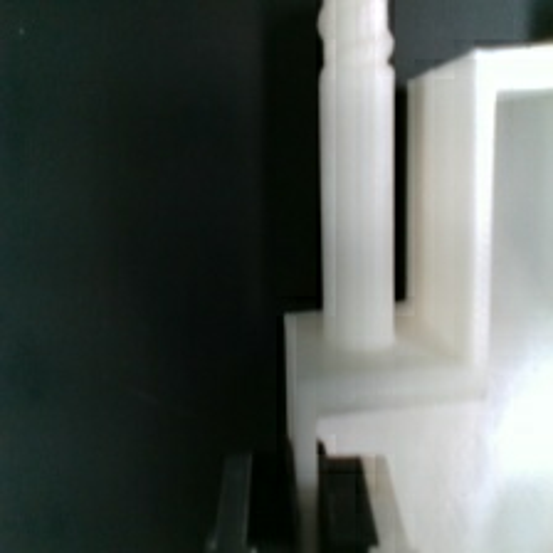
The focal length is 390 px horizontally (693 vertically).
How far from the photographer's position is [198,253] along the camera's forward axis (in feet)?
0.306

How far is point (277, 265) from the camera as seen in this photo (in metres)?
0.096

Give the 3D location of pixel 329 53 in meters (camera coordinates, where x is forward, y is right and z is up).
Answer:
(0.071, 0.009, 0.022)

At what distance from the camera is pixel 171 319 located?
94 millimetres

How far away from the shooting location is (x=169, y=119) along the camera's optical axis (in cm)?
9.0

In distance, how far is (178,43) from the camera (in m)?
0.088

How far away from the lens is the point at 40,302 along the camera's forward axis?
90mm

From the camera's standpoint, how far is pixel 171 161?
0.091 metres

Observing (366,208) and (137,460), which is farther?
(137,460)

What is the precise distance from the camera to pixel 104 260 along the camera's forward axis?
0.091 m

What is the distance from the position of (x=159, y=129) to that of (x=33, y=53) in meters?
0.028

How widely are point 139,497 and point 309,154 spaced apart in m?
0.064

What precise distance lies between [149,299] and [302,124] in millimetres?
43

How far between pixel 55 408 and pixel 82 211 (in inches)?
1.09

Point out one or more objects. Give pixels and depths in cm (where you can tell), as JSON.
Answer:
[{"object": "white turned post", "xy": [359, 174], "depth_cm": 7.0}, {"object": "white flat panel", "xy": [485, 198]}]

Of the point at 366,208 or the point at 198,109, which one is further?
the point at 198,109

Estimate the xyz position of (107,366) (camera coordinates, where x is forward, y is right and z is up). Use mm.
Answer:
(94, -41, -13)
